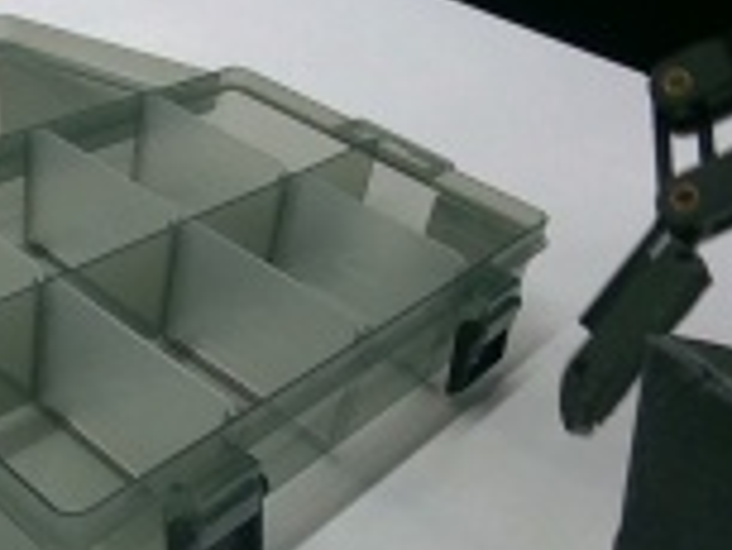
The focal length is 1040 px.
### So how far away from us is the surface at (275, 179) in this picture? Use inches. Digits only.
12.7

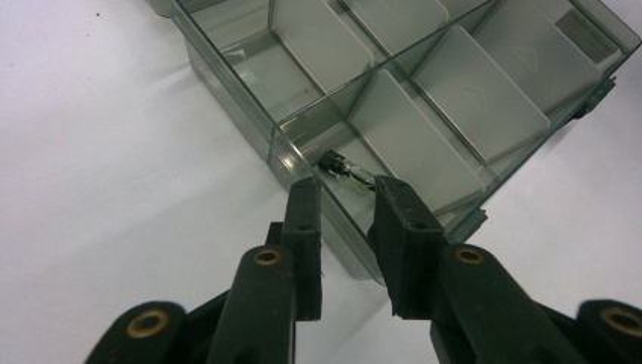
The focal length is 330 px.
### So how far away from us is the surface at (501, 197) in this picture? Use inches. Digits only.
6.8

